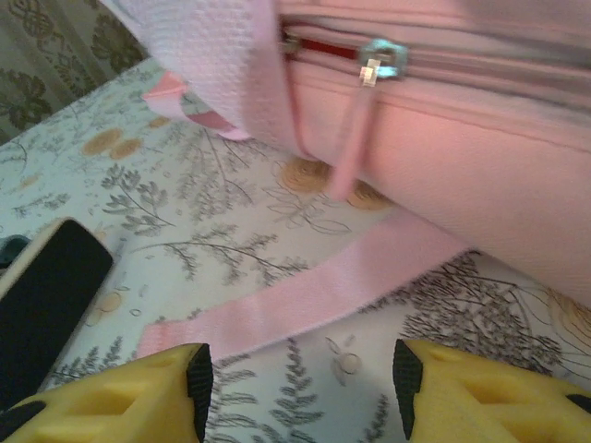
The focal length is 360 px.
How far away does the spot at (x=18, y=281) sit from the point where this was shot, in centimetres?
~15.0 cm.

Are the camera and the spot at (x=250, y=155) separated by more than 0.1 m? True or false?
True.

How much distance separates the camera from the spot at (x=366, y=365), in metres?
~0.127 m.

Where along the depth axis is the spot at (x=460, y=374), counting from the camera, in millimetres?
~71 mm.

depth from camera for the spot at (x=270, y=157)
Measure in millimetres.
~232 mm.

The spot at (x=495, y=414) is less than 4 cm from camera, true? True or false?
False.

